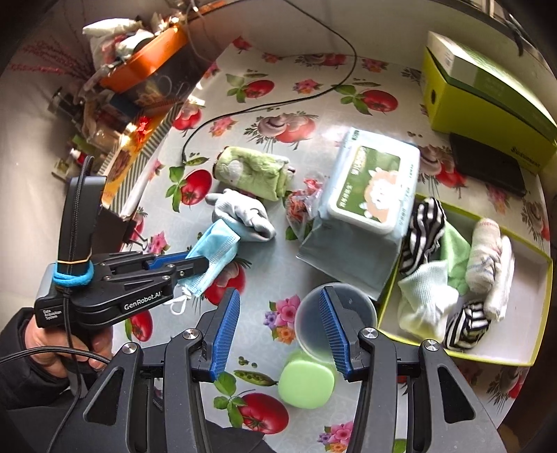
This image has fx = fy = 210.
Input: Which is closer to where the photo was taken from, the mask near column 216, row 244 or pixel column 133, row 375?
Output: pixel column 133, row 375
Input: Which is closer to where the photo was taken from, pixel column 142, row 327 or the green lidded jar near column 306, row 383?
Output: the green lidded jar near column 306, row 383
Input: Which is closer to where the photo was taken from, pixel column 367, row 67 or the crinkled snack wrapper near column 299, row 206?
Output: the crinkled snack wrapper near column 299, row 206
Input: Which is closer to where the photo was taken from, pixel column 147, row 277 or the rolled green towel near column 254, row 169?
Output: pixel column 147, row 277
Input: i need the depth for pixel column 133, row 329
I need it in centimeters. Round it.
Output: roughly 29 centimeters
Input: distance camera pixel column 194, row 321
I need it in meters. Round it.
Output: roughly 0.27 meters
